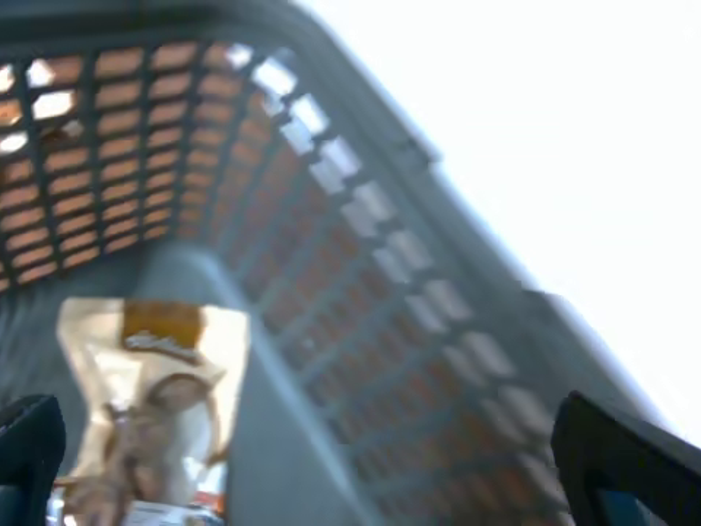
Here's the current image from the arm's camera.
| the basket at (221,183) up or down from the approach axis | down |
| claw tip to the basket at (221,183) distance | 0.295 meters |
